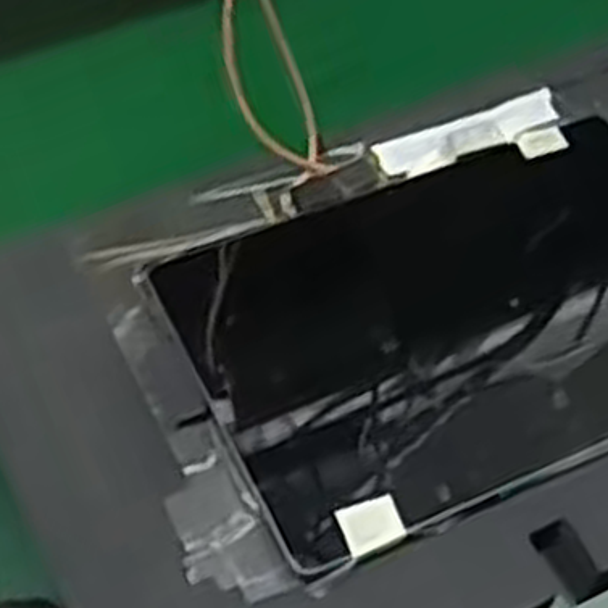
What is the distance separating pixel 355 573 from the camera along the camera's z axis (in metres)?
0.509

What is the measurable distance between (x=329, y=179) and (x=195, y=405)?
14.4 centimetres

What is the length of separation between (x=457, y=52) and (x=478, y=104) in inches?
1.17

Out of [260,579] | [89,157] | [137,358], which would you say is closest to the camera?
[260,579]

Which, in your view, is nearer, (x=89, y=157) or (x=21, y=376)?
(x=21, y=376)

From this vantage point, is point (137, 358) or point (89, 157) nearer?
point (137, 358)

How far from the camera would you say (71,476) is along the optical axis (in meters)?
0.538

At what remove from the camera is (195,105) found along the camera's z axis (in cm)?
76.5

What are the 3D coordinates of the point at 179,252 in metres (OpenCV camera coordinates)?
(-0.058, -0.024, 0.601)

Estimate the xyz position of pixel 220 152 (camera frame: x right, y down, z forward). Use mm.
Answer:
(-50, -90, 761)

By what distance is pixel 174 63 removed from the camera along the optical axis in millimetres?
764

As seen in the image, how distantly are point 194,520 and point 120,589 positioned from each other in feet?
0.137

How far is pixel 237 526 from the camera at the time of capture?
52.4 cm

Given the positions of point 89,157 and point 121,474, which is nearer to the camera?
point 121,474

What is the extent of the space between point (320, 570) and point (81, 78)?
1.278ft

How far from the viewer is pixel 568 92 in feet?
2.186

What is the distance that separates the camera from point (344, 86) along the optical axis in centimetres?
71.1

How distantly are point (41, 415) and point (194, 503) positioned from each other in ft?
0.255

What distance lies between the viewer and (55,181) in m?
0.791

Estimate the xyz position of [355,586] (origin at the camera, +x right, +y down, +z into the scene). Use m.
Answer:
(0.021, 0.114, 0.507)

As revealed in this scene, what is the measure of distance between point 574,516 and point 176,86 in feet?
1.210

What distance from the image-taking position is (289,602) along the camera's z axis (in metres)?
0.506

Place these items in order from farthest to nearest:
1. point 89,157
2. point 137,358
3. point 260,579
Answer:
1. point 89,157
2. point 137,358
3. point 260,579
